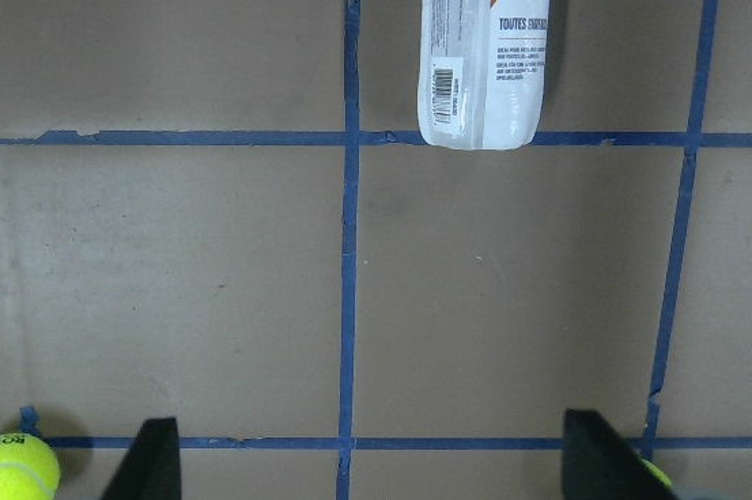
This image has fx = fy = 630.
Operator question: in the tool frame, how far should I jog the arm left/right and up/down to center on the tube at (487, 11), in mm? To line the gripper up with the tube at (487, 11) in its own frame, it should move 80 millimetres to the right and 146 millimetres up.
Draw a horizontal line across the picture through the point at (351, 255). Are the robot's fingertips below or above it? In the picture, the robot's fingertips are below the point at (351, 255).
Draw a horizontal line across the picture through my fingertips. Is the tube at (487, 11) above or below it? The tube at (487, 11) appears above the fingertips in the picture.
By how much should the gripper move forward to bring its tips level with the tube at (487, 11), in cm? The remaining forward travel before the fingers are even with the tube at (487, 11) is 20.3 centimetres.
